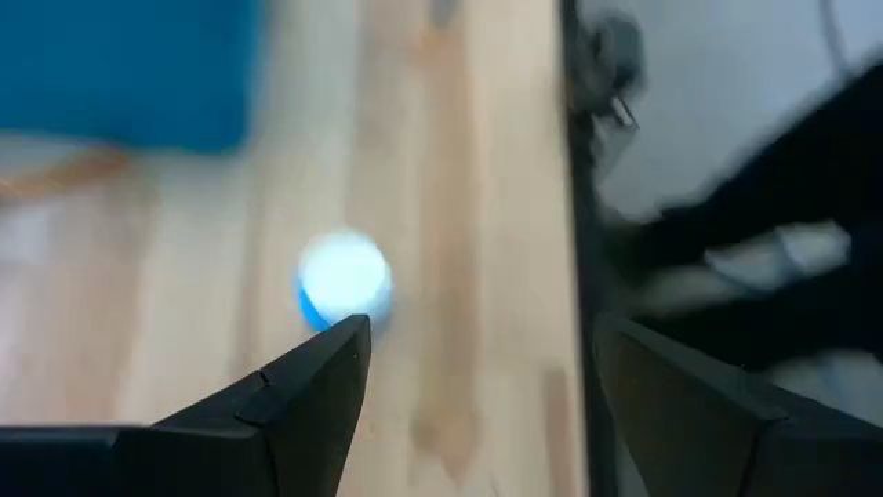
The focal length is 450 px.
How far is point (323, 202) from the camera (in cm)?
24.7
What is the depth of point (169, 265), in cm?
21.9
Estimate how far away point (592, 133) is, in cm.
29.3
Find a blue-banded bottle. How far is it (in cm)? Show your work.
Pixel: (344, 279)
Edges: (295, 280), (392, 280)
Apparent size = 392 − 295 = 97 px
True size ≈ 3.1 cm
Distance = focal length × true size ÷ apparent size = 450 × 3.1 ÷ 97 = 14.4 cm
